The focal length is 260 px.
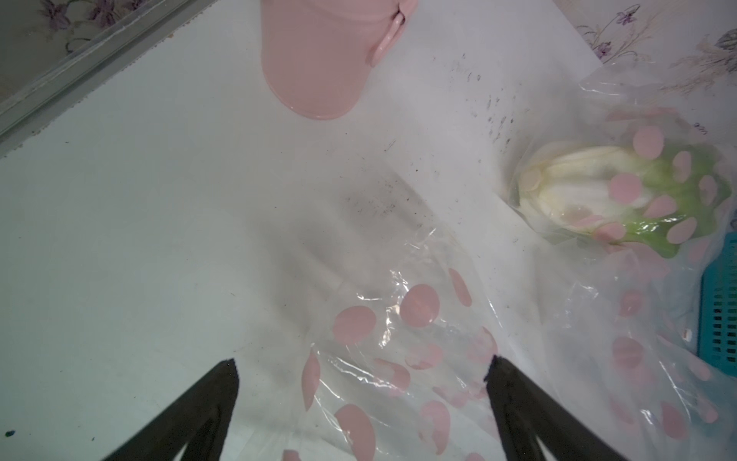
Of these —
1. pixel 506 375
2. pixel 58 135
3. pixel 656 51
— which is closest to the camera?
pixel 506 375

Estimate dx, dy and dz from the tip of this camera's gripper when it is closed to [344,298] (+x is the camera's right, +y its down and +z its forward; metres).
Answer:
(-0.017, 0.005, 0.120)

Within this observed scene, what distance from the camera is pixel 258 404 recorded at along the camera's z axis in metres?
0.184

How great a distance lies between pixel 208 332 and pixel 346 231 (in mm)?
123

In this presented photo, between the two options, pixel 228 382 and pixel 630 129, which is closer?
pixel 228 382

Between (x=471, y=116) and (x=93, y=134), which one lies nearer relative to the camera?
(x=93, y=134)

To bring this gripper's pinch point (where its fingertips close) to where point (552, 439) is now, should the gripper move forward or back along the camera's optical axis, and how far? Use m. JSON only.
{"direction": "back", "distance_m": 0.031}

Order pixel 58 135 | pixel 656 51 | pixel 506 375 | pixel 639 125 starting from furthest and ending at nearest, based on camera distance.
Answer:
pixel 656 51, pixel 639 125, pixel 58 135, pixel 506 375

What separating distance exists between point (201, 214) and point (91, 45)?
18.7 centimetres

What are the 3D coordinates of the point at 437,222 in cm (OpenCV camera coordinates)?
(7.3, -0.4, 25.7)

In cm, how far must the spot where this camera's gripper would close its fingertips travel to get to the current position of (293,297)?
12.1

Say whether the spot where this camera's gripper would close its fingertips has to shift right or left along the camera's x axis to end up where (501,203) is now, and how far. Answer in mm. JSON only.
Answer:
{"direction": "right", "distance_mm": 153}

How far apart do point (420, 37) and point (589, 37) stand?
326 mm

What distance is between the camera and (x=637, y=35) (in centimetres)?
37.9

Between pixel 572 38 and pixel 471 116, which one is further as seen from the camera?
pixel 572 38

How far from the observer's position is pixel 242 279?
0.635 feet

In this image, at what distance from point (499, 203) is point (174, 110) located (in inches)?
12.36

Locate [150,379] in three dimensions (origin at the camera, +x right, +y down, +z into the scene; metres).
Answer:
(-0.138, 0.093, 0.167)

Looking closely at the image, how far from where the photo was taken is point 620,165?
0.225 metres

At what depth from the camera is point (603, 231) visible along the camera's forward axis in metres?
0.249

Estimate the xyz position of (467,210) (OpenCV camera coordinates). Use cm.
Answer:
(10.9, -1.6, 27.2)

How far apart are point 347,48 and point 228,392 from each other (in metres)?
0.175

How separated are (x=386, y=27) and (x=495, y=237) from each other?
0.216 meters

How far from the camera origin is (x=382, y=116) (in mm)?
256

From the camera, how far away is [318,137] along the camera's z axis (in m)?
0.231

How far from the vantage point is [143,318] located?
171 mm

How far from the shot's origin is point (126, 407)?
0.531 ft
